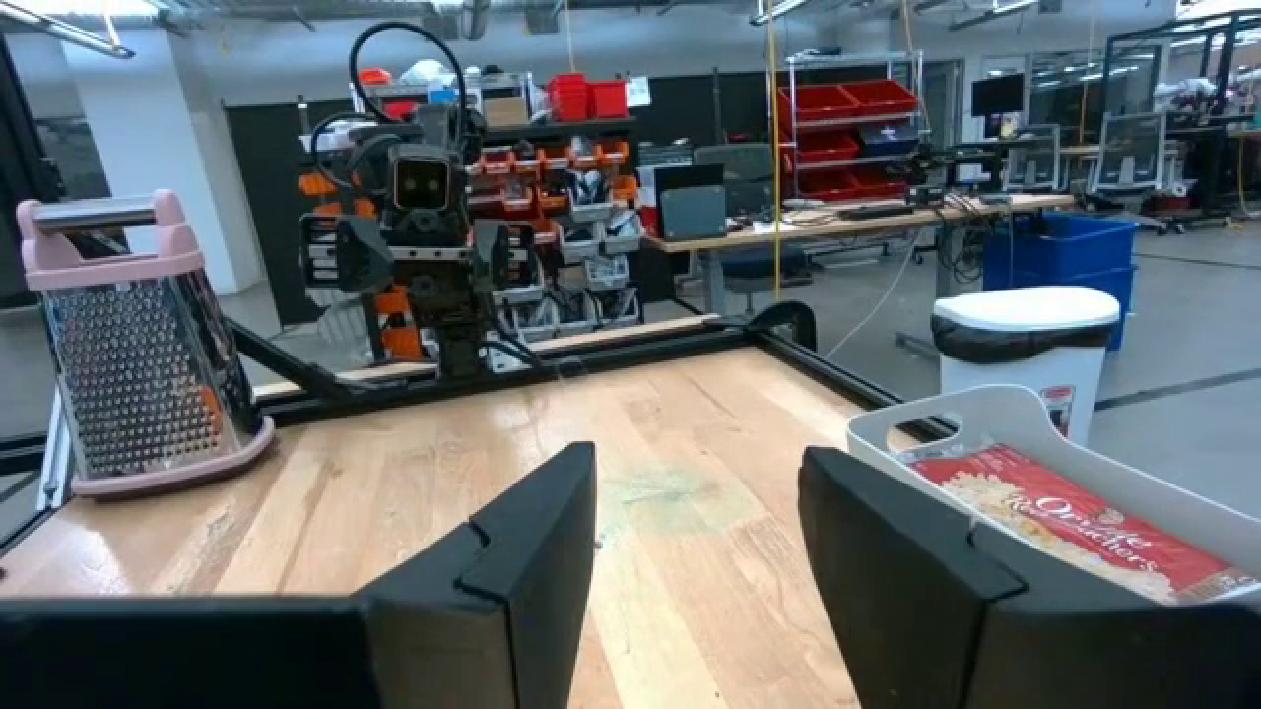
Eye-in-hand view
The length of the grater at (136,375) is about 24.7 cm.
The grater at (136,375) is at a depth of 54.1 cm.
